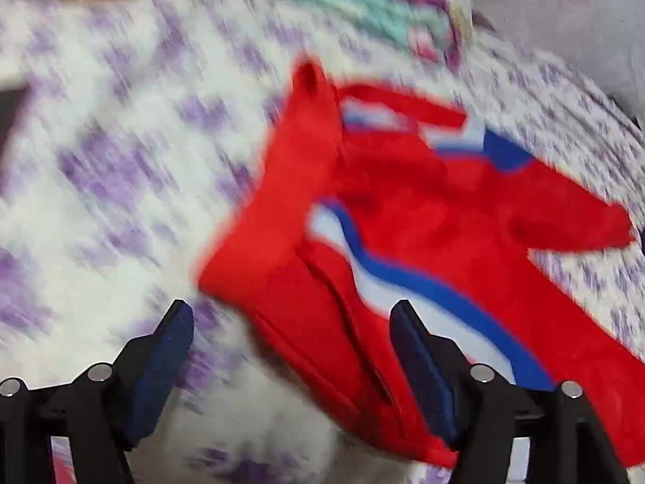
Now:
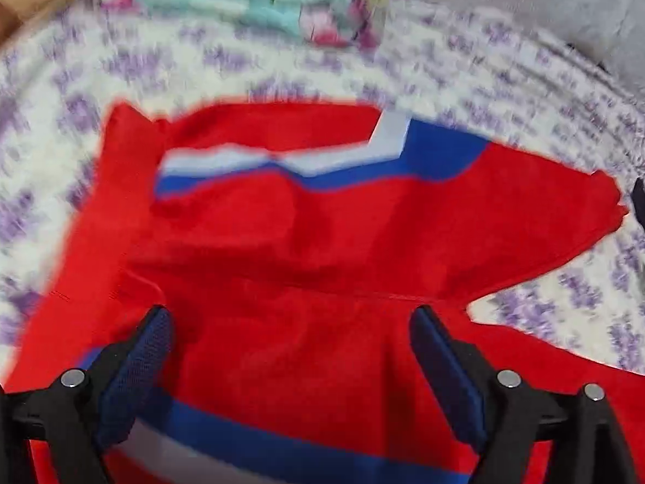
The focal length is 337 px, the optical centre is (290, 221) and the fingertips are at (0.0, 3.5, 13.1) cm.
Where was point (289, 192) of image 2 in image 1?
[424, 148]
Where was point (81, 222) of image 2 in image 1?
[281, 129]
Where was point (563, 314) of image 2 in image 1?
[577, 285]
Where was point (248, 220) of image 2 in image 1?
[405, 157]
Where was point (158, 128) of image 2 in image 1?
[331, 87]
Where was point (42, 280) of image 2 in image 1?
[257, 159]
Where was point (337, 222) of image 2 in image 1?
[450, 175]
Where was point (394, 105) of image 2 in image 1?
[475, 114]
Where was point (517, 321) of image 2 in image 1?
[548, 275]
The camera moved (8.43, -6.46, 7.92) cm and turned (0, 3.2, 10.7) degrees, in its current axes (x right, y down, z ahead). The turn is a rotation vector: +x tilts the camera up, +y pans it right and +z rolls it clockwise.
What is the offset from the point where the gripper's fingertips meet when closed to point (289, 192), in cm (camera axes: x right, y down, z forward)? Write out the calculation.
Same point in image 1: (424, 148)
Lens distortion: too large to triangulate
Depth ≈ 17.3 cm
Right of the camera = (x - centre x) · depth / focal length = (289 - 290) · 17.3 / 337 = -0.1 cm
Down from the camera = (y - centre y) · depth / focal length = (192 - 221) · 17.3 / 337 = -1.5 cm
Offset = (right, down, depth) - fingertips = (-0.1, -1.5, 17.3) - (0.0, 3.5, 13.1) = (-0.1, -5.0, 4.2) cm
Would the fingertips close on that exact spot? no
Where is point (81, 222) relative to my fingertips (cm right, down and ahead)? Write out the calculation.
Same point in image 1: (281, 129)
Lens distortion: too large to triangulate
Depth ≈ 15.3 cm
Right of the camera ≈ -11.0 cm
Down from the camera ≈ 0.0 cm
Offset = (right, down, depth) - fingertips = (-11.0, 0.0, 15.3) - (0.0, 3.5, 13.1) = (-11.0, -3.5, 2.2) cm
Would the fingertips close on that exact spot? no
